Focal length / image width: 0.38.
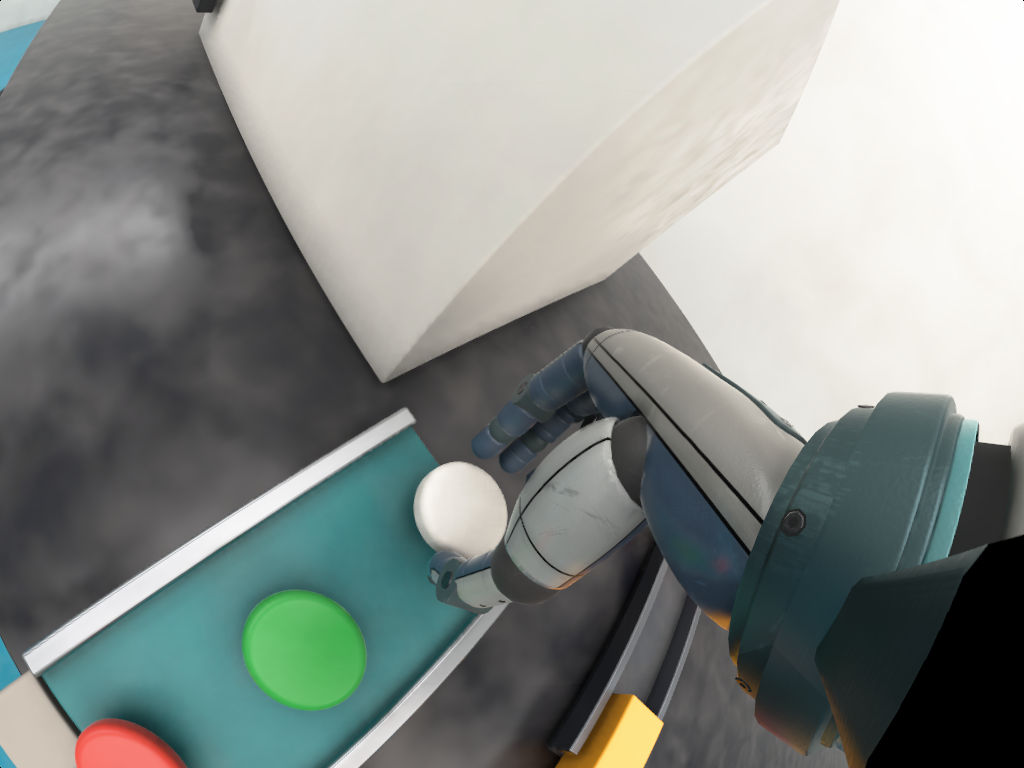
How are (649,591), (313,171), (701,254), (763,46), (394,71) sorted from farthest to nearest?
(701,254) > (649,591) > (313,171) > (394,71) > (763,46)

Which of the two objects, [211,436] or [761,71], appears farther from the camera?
[211,436]

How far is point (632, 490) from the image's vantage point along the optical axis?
7.8 centimetres

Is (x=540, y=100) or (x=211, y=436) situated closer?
(x=540, y=100)

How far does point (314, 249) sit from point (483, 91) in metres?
0.156

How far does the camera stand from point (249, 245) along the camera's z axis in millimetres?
206

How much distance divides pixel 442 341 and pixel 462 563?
148 mm

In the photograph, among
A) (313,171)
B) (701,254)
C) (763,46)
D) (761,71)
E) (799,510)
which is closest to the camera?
(799,510)

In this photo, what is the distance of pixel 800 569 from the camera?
36 millimetres

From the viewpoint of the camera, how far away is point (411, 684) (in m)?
0.123

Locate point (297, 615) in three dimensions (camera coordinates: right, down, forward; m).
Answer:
(-0.069, 0.075, 0.096)

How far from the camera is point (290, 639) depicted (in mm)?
90

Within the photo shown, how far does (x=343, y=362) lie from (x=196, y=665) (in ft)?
0.597

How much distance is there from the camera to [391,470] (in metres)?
0.173

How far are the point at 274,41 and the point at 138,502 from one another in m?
0.323

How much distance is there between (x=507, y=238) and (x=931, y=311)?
1.502 meters

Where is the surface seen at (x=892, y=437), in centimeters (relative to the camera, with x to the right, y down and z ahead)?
(4.9, 0.7, 3.2)

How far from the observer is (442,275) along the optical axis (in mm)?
170

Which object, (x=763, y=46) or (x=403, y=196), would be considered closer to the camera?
(x=763, y=46)

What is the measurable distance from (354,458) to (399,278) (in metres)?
0.092

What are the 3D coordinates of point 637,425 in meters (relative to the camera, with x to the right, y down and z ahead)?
(0.028, 0.009, 0.082)

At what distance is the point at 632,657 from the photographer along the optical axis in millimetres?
234

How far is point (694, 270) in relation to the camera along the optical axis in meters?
1.169
